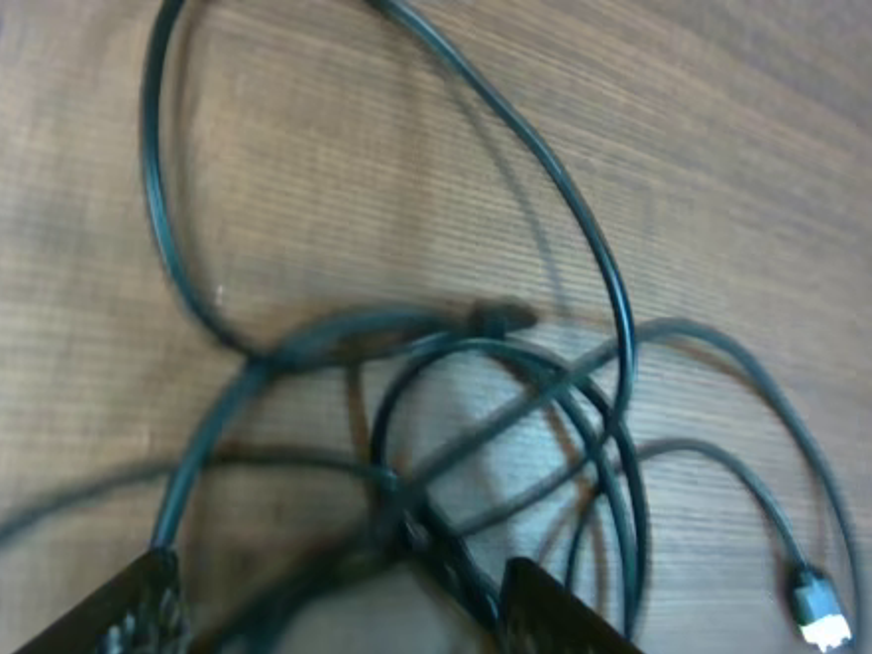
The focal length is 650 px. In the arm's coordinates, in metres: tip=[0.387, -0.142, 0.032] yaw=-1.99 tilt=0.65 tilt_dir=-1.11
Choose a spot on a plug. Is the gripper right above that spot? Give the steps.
Plug: at (813, 595)
Going straight down, the gripper lands at: (253, 522)
Offset right in the image: about 0.203 m
Offset up in the image: about -0.044 m
Image right, in the arm's axes = (cos(yaw), sin(yaw)) = (cos(-1.99), sin(-1.99)) = (-0.407, -0.913)
Image up, in the arm's axes = (-sin(yaw), cos(yaw)) = (0.913, -0.407)
Move = offset right * image right + offset up * image up = 0.203 * (-0.407, -0.913) + (-0.044) * (0.913, -0.407) = (-0.123, -0.167) m
Target = tip + move = (0.387, -0.142) + (-0.123, -0.167) = (0.264, -0.309) m
Length of the move = sqrt((-0.123)^2 + (-0.167)^2) = 0.207 m
Lined up (within 0.02 m)? 0.207 >= 0.02, so no
